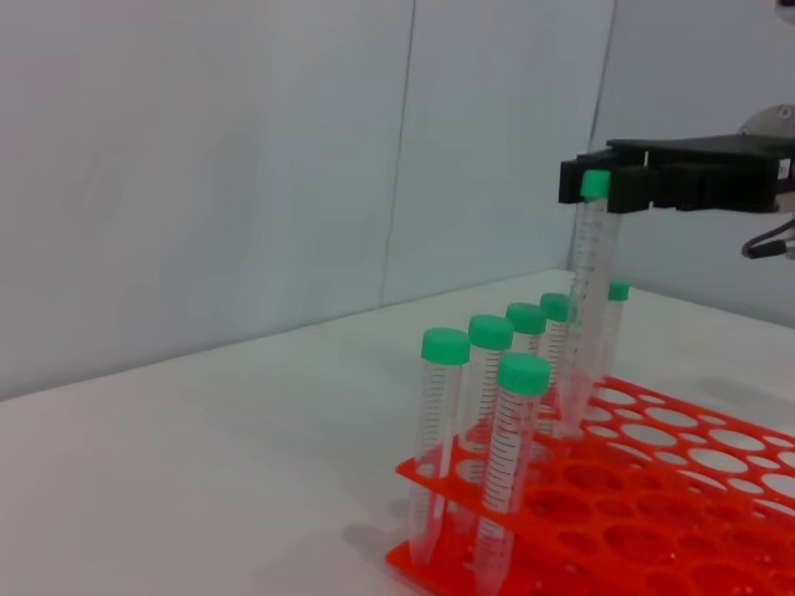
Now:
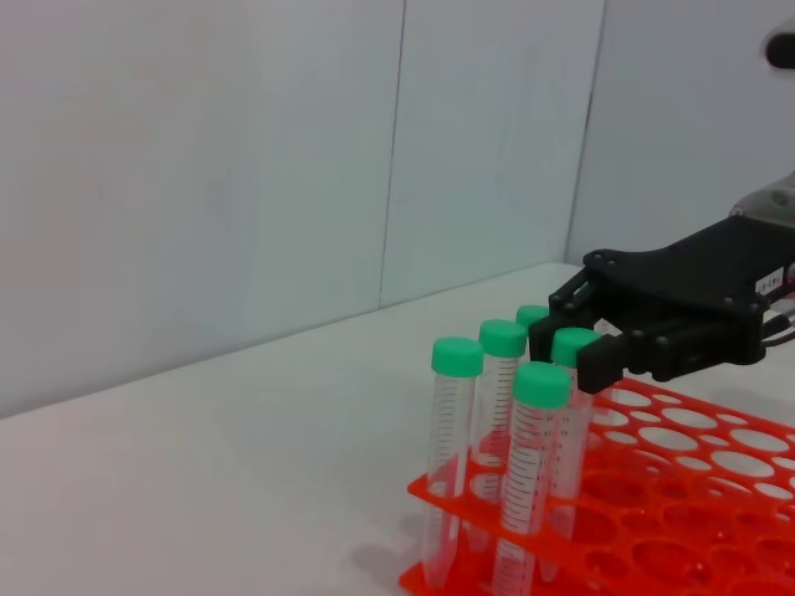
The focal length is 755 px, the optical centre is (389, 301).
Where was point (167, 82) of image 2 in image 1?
[183, 81]
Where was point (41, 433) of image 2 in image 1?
[52, 411]
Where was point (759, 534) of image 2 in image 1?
[726, 523]
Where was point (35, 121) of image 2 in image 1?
[57, 113]
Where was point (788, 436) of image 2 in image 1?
[764, 437]
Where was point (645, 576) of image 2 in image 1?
[613, 555]
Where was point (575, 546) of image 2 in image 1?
[550, 526]
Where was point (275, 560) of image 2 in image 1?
[269, 534]
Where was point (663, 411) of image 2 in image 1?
[647, 410]
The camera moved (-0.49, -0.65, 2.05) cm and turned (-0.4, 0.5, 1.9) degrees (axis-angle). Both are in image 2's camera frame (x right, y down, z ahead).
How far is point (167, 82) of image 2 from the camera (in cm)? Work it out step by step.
Match in image 1: (183, 81)
Lens distortion: small
Without the rotation = (183, 81) rotated by (0.4, -0.5, -1.9) degrees = (168, 82)
Parallax in x = 168 - 167 = 1 px, too small to triangulate
Depth by eye ≈ 50.3 cm
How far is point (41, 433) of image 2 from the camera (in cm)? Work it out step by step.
Match in image 1: (52, 411)
Lens distortion: small
Without the rotation = (52, 411) rotated by (0.4, -0.5, -1.9) degrees = (48, 417)
Parallax in y = 417 - 433 = -16 px
Pixels from centre = 417 - 301 = 116 px
Depth = (focal length * move down - pixels from centre * move ahead) / parallax = (755 * (-0.65) - 116 * 2.05) / (-16) = (-490.75 - 237.8) / (-16) = -728.55 / (-16) = 45.5 cm
